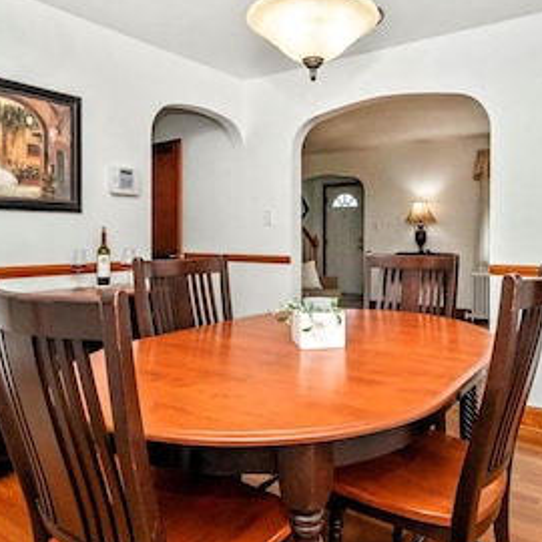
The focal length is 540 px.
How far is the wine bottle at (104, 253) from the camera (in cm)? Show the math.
Opposite edges: (103, 227), (103, 286)
Actual span ≈ 34.2 cm
Apparent span = 286 - 227 = 59 px
Depth = focal length × actual span / apparent span = 540 × 34.2 / 59 = 313.0 cm
